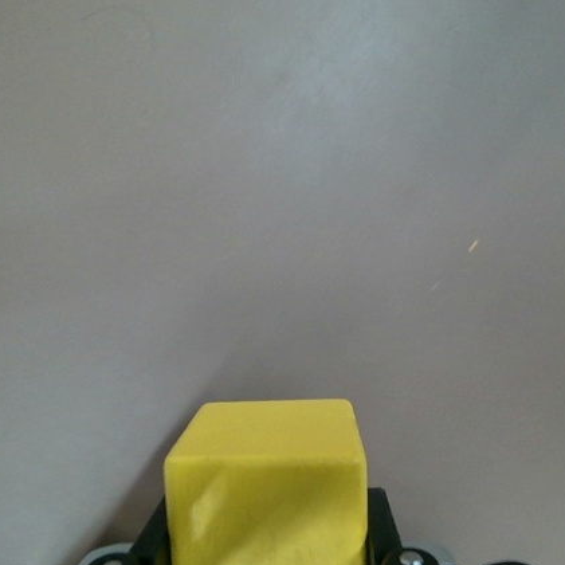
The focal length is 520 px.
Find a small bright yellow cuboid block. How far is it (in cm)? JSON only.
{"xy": [266, 477], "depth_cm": 12.2}
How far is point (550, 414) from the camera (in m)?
0.46
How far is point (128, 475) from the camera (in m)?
0.45
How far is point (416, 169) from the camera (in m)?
0.41
